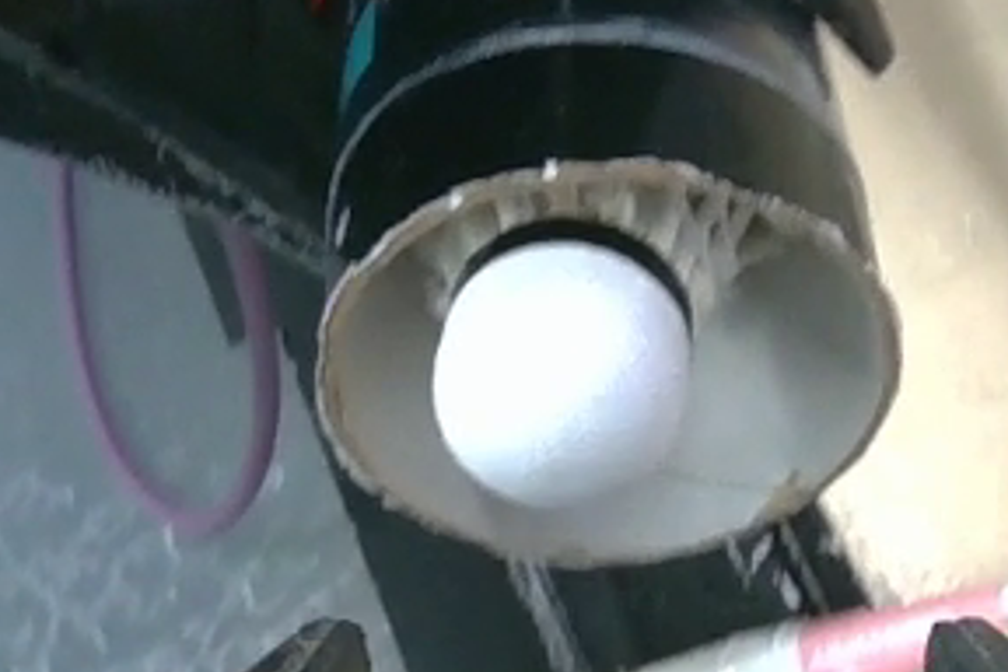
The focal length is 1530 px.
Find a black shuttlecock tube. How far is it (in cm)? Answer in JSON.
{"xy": [586, 78], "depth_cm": 16.0}
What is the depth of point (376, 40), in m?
0.184
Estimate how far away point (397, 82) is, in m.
0.174
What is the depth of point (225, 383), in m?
0.459
